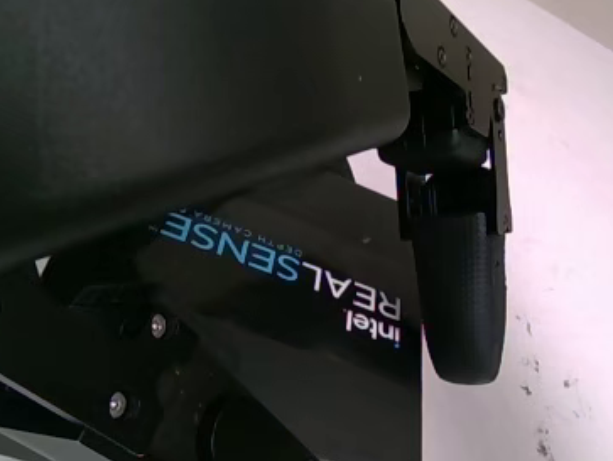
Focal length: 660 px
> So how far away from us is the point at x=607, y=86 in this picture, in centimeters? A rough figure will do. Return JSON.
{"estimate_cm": 47}
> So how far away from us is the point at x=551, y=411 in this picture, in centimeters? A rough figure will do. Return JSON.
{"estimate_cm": 26}
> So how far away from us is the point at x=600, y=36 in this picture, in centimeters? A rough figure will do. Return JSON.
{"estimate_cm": 50}
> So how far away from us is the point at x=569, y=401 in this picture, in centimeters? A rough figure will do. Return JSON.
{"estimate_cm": 27}
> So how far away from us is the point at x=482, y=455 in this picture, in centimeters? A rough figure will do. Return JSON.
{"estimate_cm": 23}
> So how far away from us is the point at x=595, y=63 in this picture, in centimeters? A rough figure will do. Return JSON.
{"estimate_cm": 49}
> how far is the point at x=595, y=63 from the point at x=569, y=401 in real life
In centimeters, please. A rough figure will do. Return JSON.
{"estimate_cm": 32}
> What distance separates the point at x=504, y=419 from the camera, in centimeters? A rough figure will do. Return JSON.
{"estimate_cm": 25}
